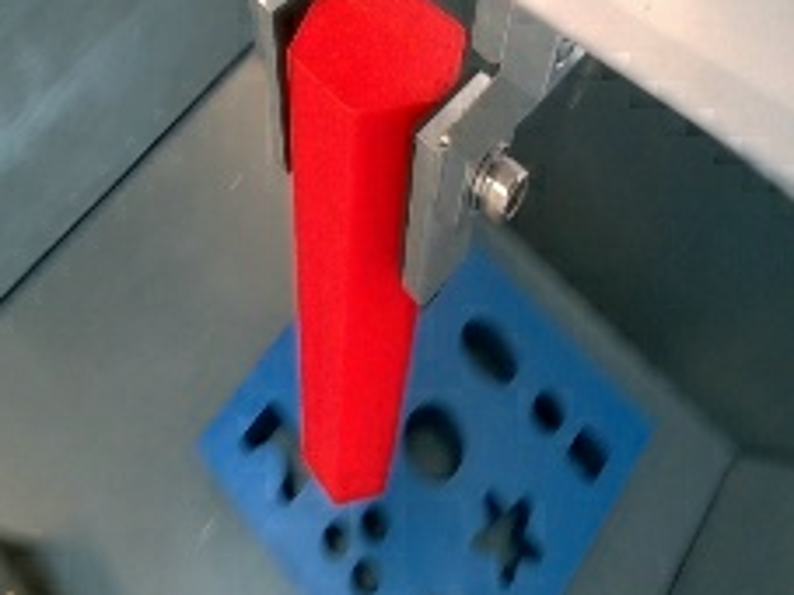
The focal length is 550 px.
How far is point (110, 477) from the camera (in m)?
0.432
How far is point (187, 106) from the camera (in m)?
0.536
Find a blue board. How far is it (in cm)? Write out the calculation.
Pixel: (512, 453)
Opposite edges: (303, 594), (605, 379)
Span in pixels = sqrt((605 - 303)^2 + (594 - 379)^2) = 371 px
Actual span ≈ 23.7 cm
Distance = focal length * actual span / span in pixels = 550 * 23.7 / 371 = 35.1 cm
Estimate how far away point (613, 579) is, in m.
0.390
